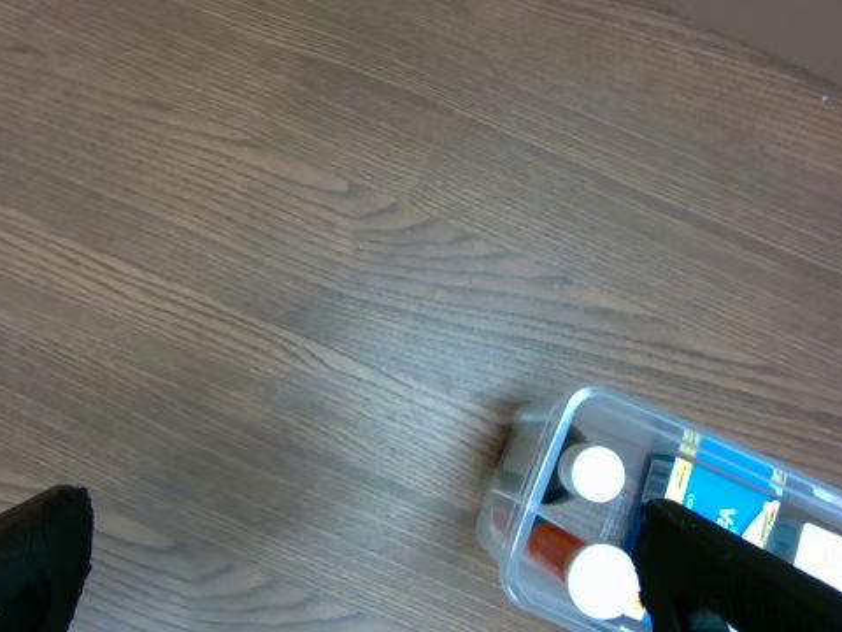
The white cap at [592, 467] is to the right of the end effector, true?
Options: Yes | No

Yes

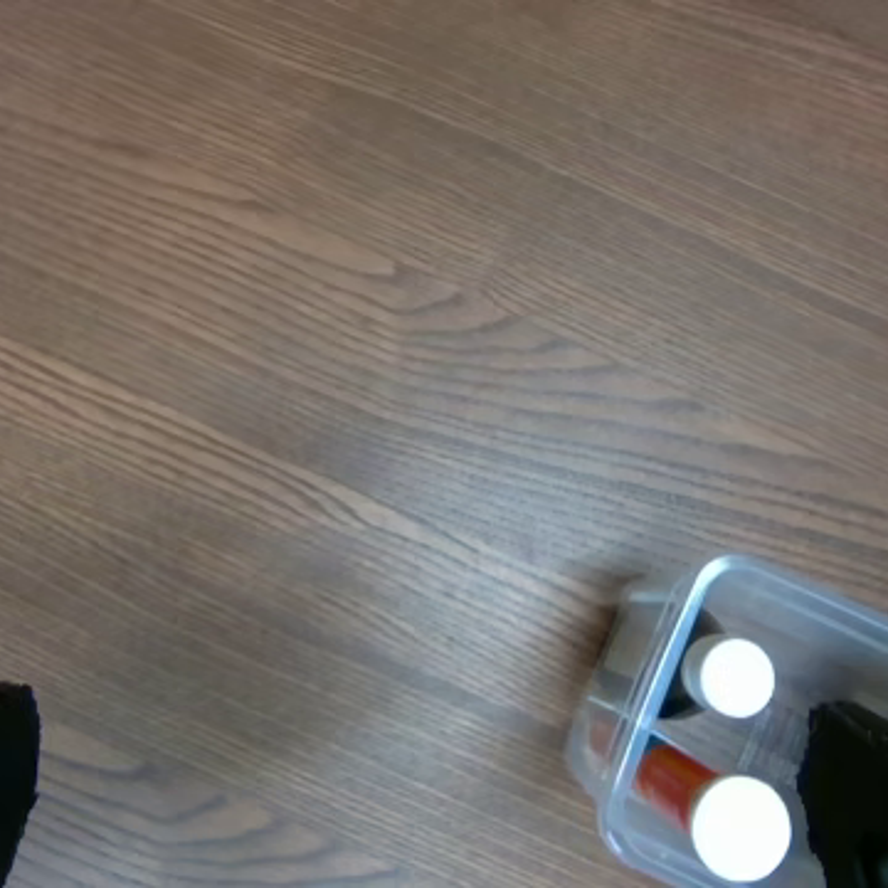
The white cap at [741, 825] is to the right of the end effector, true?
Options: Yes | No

Yes

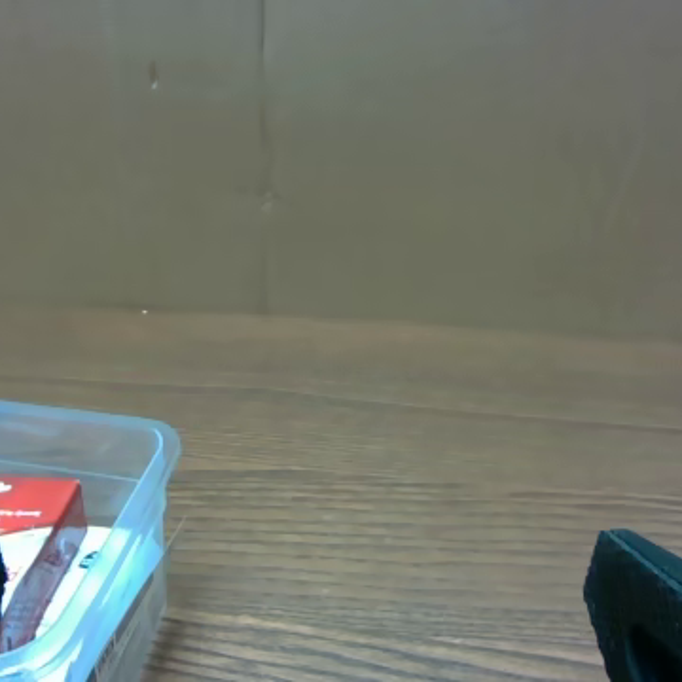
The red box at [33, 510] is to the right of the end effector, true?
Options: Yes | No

No

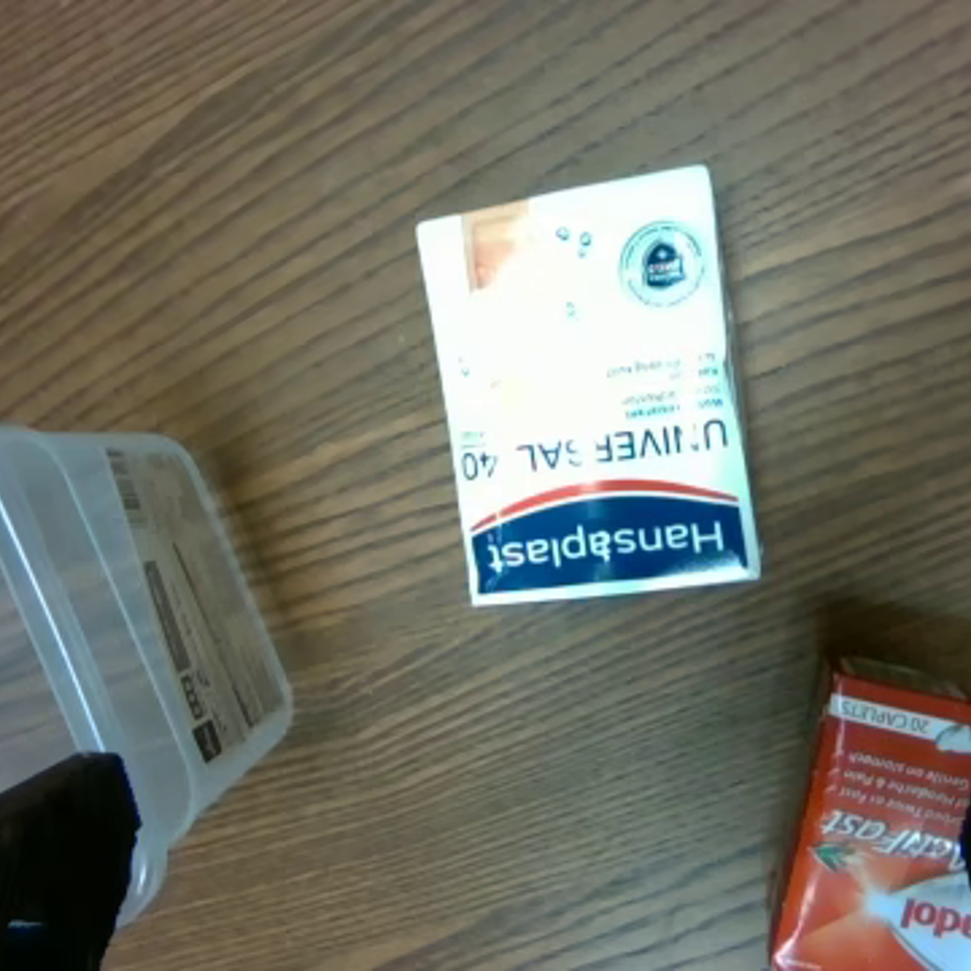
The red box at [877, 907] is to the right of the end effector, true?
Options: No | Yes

Yes

